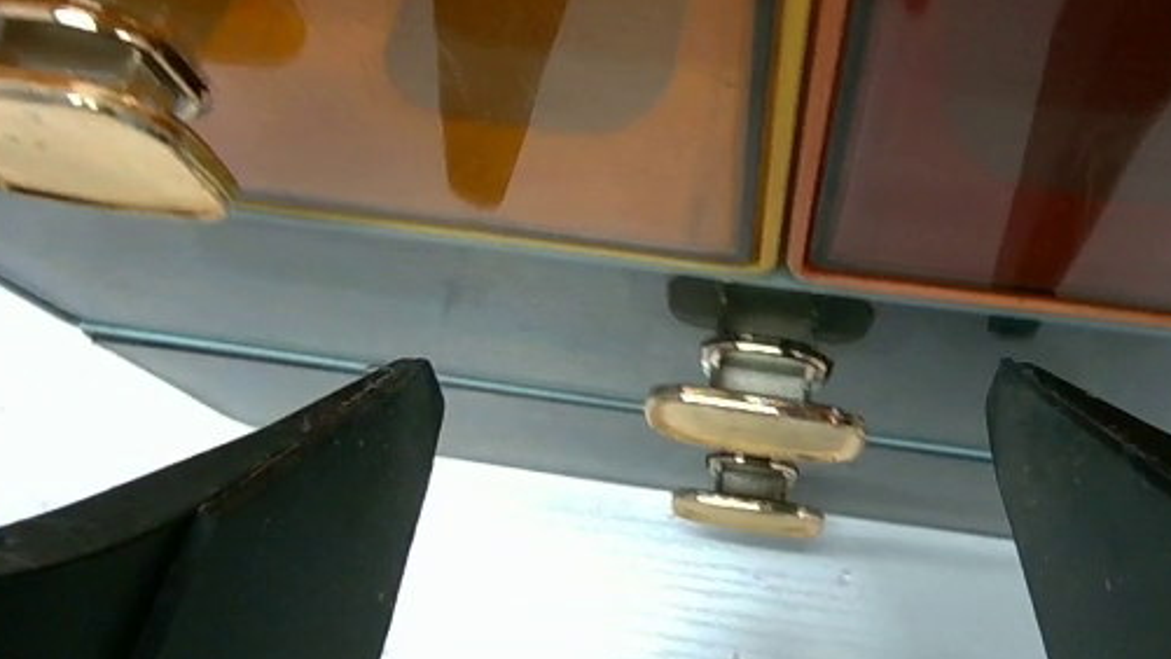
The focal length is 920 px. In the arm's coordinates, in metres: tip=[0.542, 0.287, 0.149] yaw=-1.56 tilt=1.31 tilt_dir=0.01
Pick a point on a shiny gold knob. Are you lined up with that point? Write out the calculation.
Shiny gold knob: pixel (756, 428)
Spot straight below the gripper: (708, 405)
Offset right in the picture ≈ 0.009 m
Offset up in the picture ≈ -0.003 m
Picture right, in the arm's axes = (cos(yaw), sin(yaw)) = (cos(-1.56), sin(-1.56)) = (0.011, -1.000)
Picture up, in the arm's axes = (-sin(yaw), cos(yaw)) = (1.000, 0.011)
Move = offset right × picture right + offset up × picture up = 0.009 × (0.011, -1.000) + (-0.003) × (1.000, 0.011) = (-0.003, -0.009) m
New position = tip + move = (0.542, 0.287) + (-0.003, -0.009) = (0.539, 0.278) m
Length of the move = √((-0.003)² + (-0.009)²) = 0.009 m
Lined up (within 0.02 m)? 0.009 < 0.02, so yes
